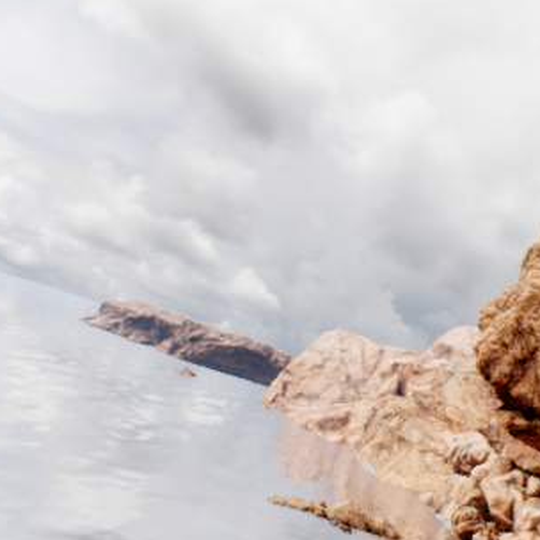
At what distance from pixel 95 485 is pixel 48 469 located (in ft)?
16.3

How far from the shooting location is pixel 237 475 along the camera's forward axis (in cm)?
7696

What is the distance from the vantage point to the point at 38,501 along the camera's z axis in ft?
163

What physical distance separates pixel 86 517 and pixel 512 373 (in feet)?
137

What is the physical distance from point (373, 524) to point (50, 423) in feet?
142

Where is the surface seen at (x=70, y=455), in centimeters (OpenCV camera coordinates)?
(-2184, 2094, 6464)

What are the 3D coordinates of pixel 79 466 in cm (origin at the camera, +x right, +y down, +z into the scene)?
(-2003, 2125, 6195)

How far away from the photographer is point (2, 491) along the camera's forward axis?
164 ft

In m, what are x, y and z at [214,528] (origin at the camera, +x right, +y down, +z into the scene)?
(-5.19, 25.43, 55.07)

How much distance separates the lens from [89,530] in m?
46.8

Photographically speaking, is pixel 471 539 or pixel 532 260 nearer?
pixel 532 260

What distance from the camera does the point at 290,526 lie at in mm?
61934

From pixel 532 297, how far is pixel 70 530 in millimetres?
46425

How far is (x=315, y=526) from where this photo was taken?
64.4 metres

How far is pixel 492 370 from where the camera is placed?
56.8 meters

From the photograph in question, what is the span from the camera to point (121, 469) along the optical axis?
64.8 metres

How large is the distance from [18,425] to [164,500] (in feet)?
74.9

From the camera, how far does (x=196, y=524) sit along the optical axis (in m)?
54.7

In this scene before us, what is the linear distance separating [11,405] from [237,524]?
37998mm
